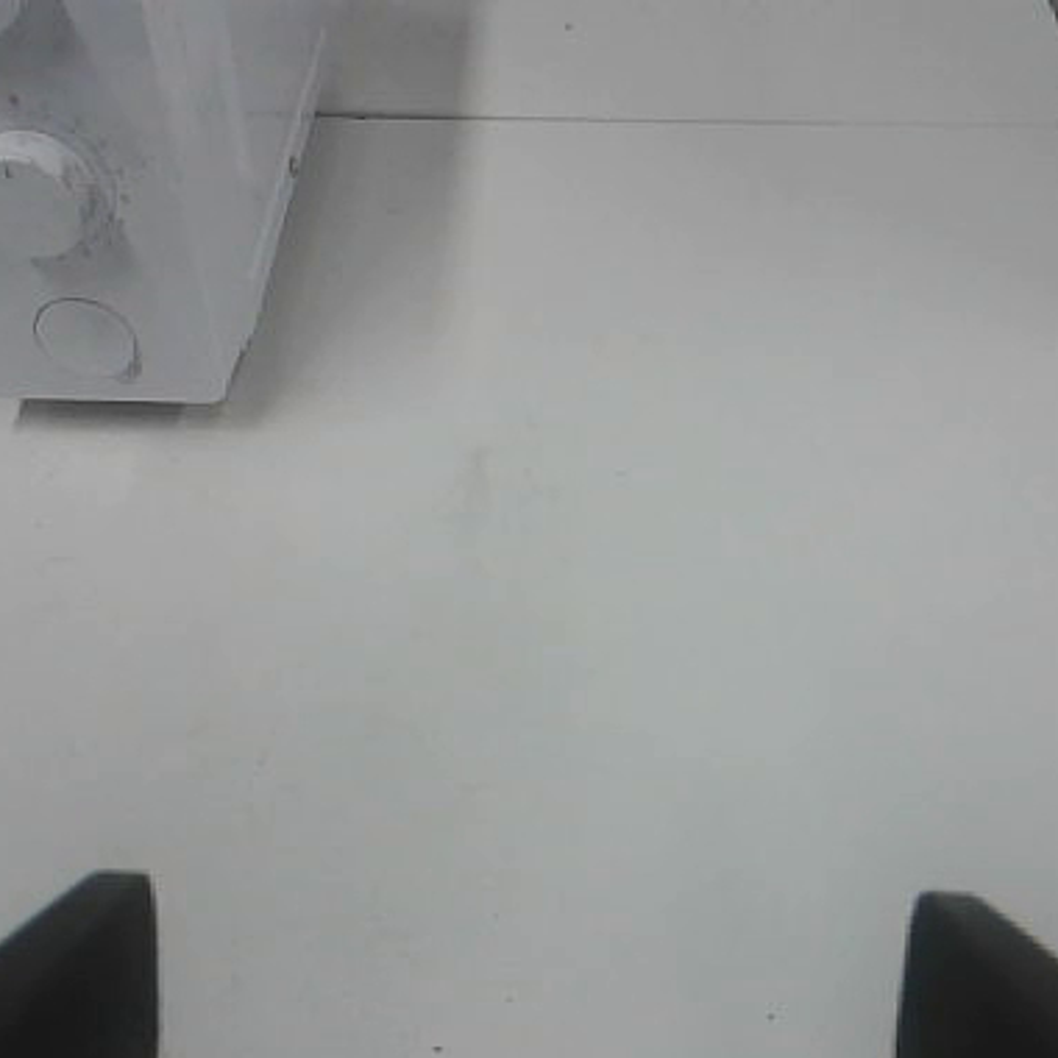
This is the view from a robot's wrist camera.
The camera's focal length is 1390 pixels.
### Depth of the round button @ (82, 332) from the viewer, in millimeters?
500mm

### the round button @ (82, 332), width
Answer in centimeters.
3.5cm

